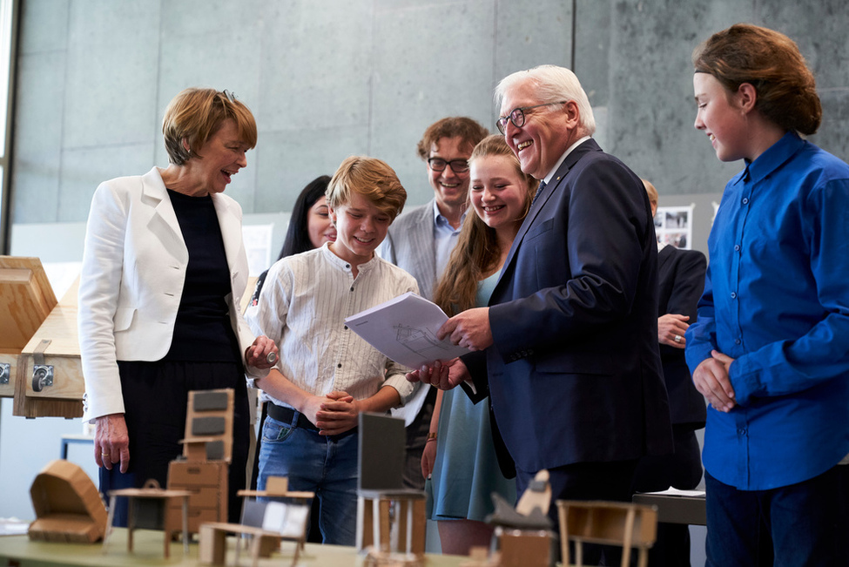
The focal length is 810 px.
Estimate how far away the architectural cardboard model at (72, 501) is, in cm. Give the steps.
Opposite edges: (66, 460), (66, 542)
Actual size ≈ 13.5 cm
Size in the image = 542 - 460 = 82 px
Depth = focal length · actual size / size in the image = 810 · 13.5 / 82 = 133.4 cm
